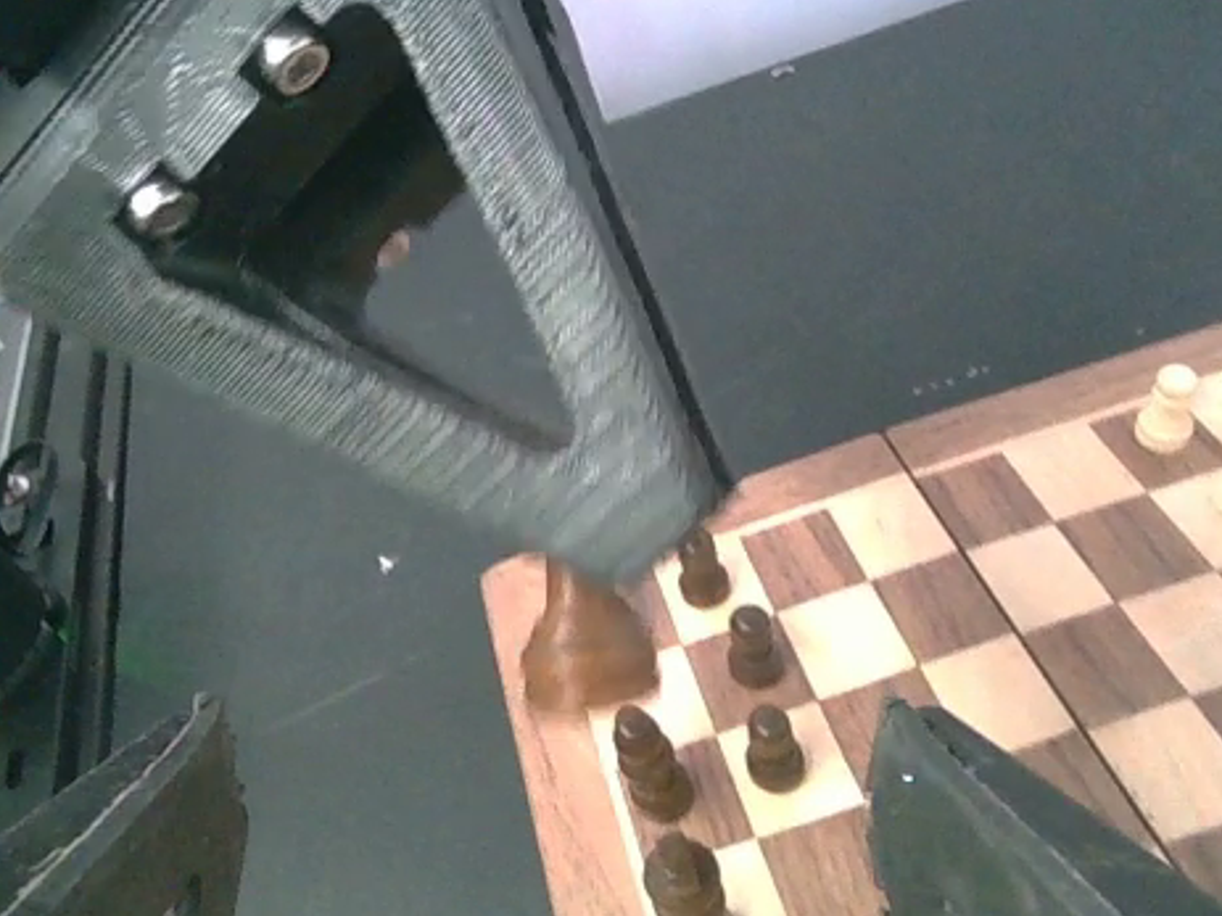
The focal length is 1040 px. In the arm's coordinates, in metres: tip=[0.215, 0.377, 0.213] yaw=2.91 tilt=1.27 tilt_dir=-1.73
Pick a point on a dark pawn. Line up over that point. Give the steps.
Dark pawn: pixel (679, 877)
Going straight down, the gripper lands: below the picture
Gap right in the picture ≈ -0.001 m
Gap up in the picture ≈ 0.041 m
Picture right, in the arm's axes = (cos(yaw), sin(yaw)) = (cos(2.91), sin(2.91)) = (-0.973, 0.230)
Picture up, in the arm's axes = (-sin(yaw), cos(yaw)) = (-0.230, -0.973)
Move = gap right · picture right + gap up · picture up = -0.001 · (-0.973, 0.230) + 0.041 · (-0.230, -0.973) = (-0.008, -0.040) m
Target = tip + move = (0.215, 0.377) + (-0.008, -0.040) = (0.207, 0.337) m
Distance to move = √((-0.008)² + (-0.040)²) = 0.041 m
Lined up already (within 0.02 m)? 0.041 ≥ 0.02, so no
